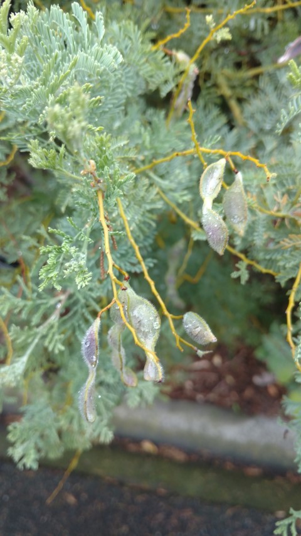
Query: bigger one? the yellow branch located at [110, 271] vs the seed pod located at [92, 364]
Result: the yellow branch
Query: how far away is the yellow branch located at [110, 271] from the seed pod located at [92, 364]
Result: roughly 49 millimeters
Query: What depth does the camera see the yellow stem located at [147, 275] at?
Result: roughly 366 millimeters
Query: Give your best guess for how wide the yellow stem located at [147, 275] is.
Result: roughly 2 millimeters
Query: Along whichever side is longest, how long is the yellow stem located at [147, 275]?
Result: roughly 90 millimeters
Query: How far is the seed pod located at [92, 364] from me, looking through this camera?
Result: roughly 335 millimeters
